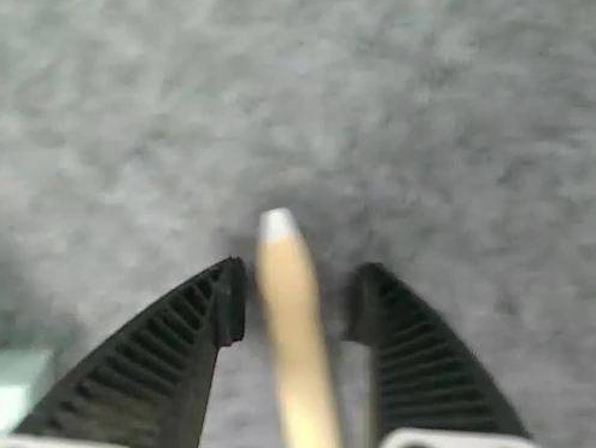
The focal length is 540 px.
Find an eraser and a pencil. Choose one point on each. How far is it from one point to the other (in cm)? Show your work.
Eraser: at (3, 393), depth ≈ 10.4 cm
Pencil: at (297, 370), depth ≈ 12.0 cm
Offset in the image plane ≈ 5.6 cm
Depth offset = 12.0 - 10.4 = 1.6 cm
Total distance = √(offset in the image plane² + depth offset²) = √(5.6² + 1.6²) = 5.8 cm
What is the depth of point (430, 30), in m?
0.118
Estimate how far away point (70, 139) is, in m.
0.116
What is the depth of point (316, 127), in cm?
11.9
